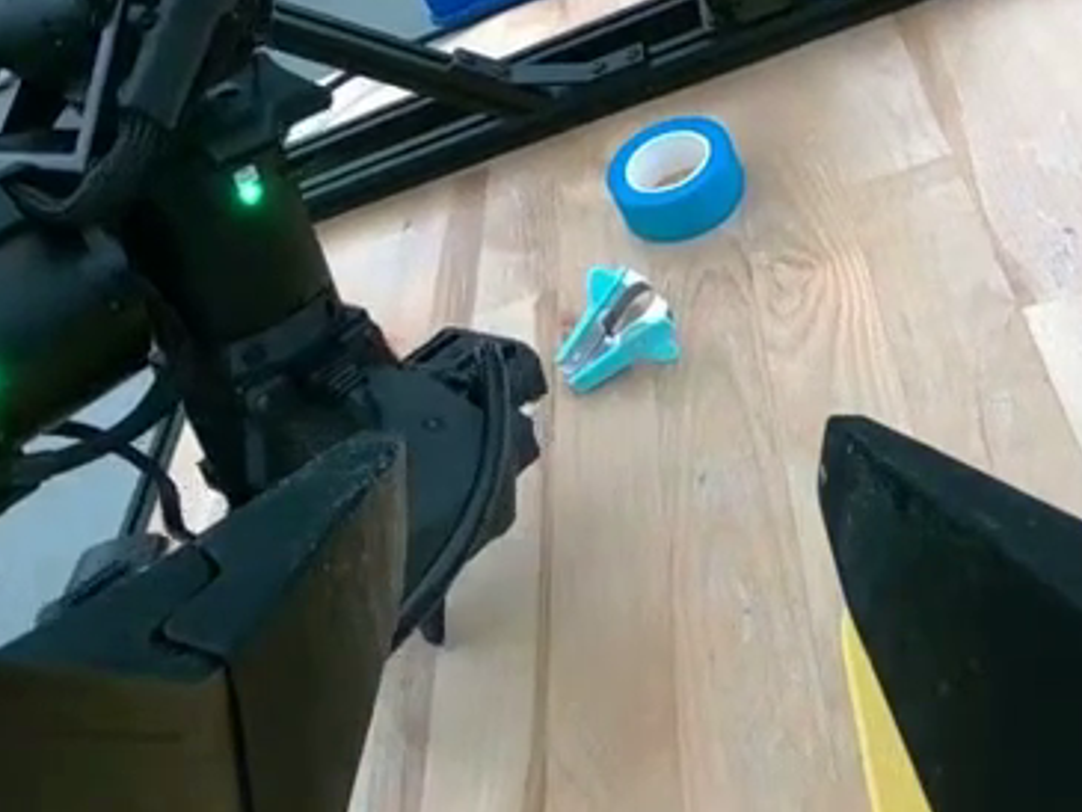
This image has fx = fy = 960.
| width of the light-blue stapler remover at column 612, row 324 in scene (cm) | 5 |
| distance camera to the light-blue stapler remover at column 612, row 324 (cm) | 41 |
